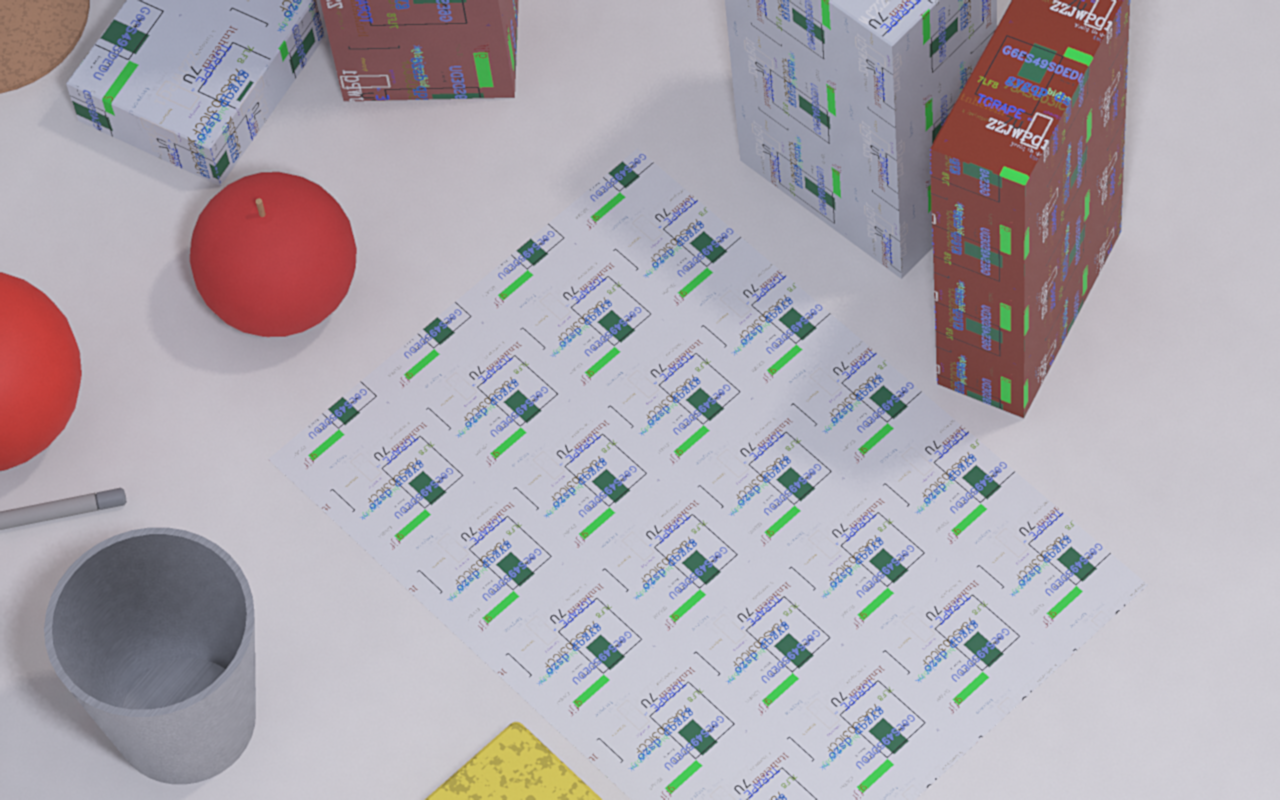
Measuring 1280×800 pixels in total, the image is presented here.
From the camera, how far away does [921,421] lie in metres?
1.876

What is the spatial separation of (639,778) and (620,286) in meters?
0.226

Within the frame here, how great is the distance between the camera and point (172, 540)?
177.8cm

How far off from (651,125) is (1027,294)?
0.765 feet

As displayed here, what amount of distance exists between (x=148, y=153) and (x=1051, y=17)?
0.428 meters

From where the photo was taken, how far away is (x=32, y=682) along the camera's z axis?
1.847 m

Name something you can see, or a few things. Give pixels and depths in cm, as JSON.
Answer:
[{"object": "box", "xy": [1027, 194], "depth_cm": 172.6}]

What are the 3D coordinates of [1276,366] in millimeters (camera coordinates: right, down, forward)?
(260, -14, 1878)

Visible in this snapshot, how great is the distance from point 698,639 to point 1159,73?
0.328 m

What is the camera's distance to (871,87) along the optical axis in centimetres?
179.8

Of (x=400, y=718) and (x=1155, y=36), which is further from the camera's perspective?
(x=1155, y=36)

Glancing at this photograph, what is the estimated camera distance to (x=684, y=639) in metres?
1.836

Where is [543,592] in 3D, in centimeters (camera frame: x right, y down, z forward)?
(-3.9, 7.8, 185.0)

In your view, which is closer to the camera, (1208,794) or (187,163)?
(1208,794)

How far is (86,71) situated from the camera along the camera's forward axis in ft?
6.408

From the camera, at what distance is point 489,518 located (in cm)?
186.9

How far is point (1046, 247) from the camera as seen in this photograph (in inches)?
70.52
